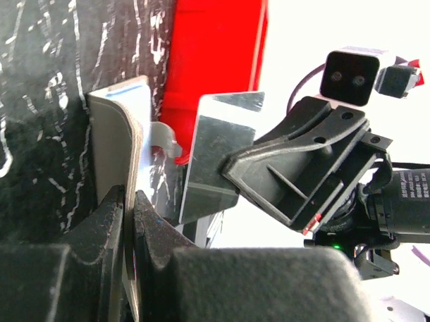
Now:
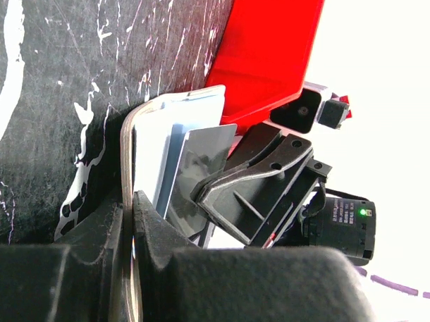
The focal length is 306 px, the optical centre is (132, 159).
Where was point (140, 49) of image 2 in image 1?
[36, 56]
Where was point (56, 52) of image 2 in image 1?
out of view
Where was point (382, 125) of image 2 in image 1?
hidden
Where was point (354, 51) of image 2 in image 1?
[344, 8]
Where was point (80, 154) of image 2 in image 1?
out of view
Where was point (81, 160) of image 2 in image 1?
out of view
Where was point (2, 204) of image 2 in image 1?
out of view
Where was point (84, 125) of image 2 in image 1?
out of view
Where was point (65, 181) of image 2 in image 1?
out of view
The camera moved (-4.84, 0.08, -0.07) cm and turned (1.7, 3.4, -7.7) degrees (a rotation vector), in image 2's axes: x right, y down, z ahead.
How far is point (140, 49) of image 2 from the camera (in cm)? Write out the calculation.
In image 1: (36, 56)
Lens distortion: small
Without the rotation = (36, 56) rotated by (-1.7, -3.4, 7.7) degrees = (31, 51)
Disparity in x = 31 - 140 = -109 px
Pixels from centre = 31 - 132 = -101 px
Depth = (focal length * move right - pixels from centre * move ahead) / disparity = (306 * (-4.84) - (-101) * (-0.07)) / (-109) = (-1481.04 - 7.07) / (-109) = -1488.11 / (-109) = 13.7 cm
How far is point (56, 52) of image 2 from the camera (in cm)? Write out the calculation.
In image 1: out of view, so can't triangulate
Depth by eye ~ 8.6 cm
